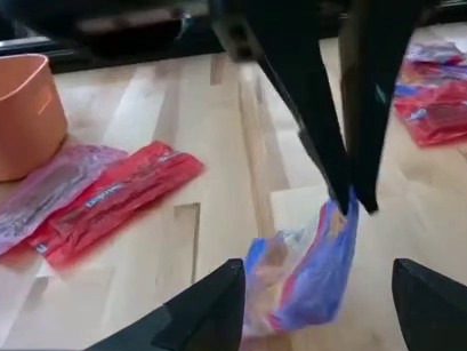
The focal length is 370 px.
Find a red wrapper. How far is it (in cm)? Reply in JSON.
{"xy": [142, 177], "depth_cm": 24.5}
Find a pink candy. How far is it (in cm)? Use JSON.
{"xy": [56, 183], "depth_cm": 25.2}
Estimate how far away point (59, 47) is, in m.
0.45
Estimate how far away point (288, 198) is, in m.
0.23
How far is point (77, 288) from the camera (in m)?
0.19
